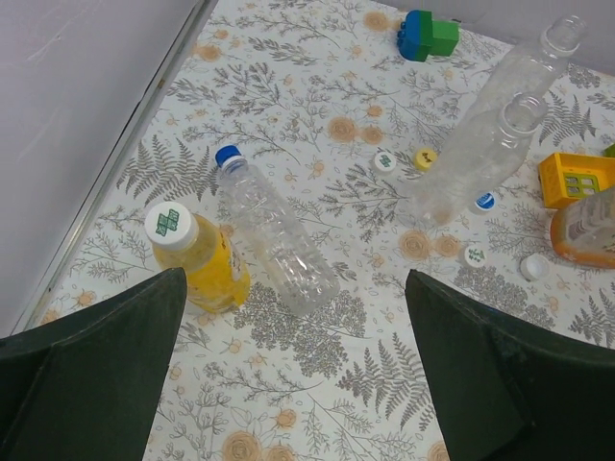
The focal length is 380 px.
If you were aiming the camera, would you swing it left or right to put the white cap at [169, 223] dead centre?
left
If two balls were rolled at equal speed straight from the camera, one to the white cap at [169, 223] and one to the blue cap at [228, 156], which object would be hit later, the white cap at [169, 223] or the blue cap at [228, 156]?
the blue cap
